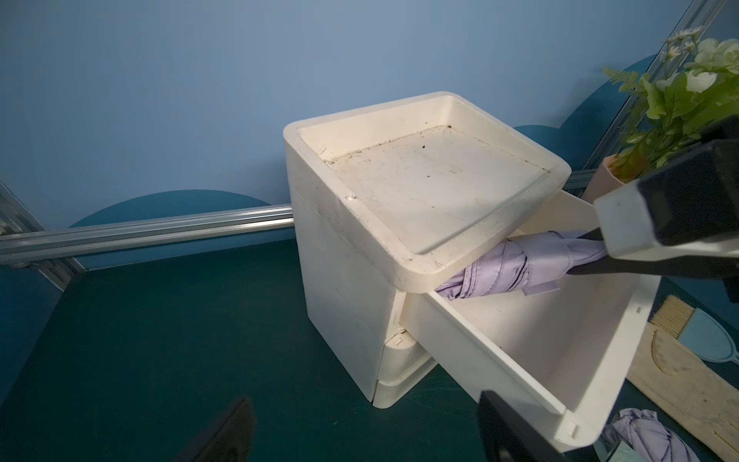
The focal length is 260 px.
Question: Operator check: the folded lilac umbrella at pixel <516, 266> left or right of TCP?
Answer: For the folded lilac umbrella at pixel <516, 266>, it's right.

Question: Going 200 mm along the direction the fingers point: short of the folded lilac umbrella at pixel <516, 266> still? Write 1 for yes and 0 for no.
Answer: 0

